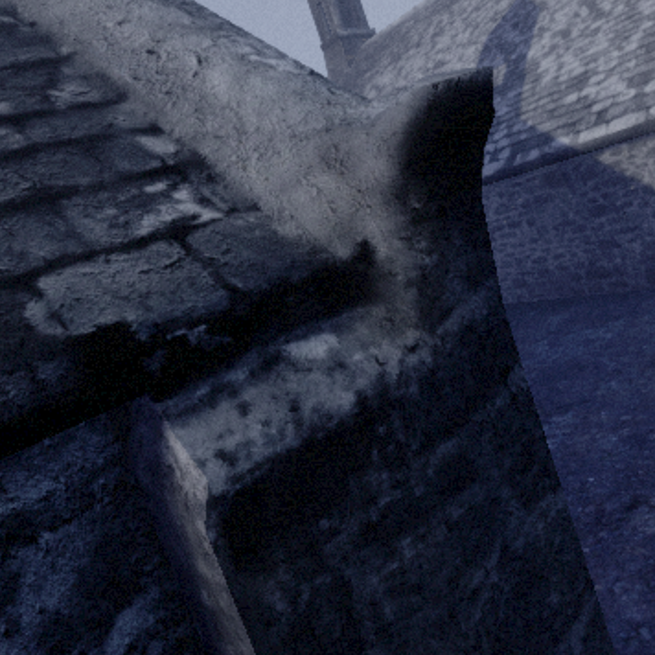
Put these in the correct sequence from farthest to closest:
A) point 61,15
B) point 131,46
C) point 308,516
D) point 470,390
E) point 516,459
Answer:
point 61,15 > point 131,46 > point 516,459 > point 470,390 > point 308,516

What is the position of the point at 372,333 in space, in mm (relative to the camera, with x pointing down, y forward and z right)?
(13, 1817, 149)

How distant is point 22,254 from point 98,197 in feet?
1.13

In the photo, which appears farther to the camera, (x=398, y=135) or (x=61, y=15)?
(x=61, y=15)

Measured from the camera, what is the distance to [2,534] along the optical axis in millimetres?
1548

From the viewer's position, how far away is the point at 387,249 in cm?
181

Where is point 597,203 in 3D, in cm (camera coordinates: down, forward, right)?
(-233, 1036, 505)

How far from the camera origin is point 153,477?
162 cm

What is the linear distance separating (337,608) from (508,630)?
67 centimetres

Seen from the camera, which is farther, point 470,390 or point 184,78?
point 184,78

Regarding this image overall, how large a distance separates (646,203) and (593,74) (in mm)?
2871

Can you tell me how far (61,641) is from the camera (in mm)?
1609

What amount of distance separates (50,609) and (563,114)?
38.0ft

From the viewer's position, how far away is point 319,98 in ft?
6.86

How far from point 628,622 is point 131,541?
3.42 meters

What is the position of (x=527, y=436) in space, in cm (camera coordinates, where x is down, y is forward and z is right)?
(39, 208, 72)

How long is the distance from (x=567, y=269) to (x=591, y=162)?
7.32ft

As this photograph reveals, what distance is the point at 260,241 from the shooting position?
6.17ft

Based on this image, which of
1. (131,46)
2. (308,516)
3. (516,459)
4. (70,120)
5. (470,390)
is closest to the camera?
(308,516)

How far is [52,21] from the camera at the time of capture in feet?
9.17

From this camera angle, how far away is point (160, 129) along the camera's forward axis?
2302 mm

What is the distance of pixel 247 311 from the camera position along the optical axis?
1708 mm
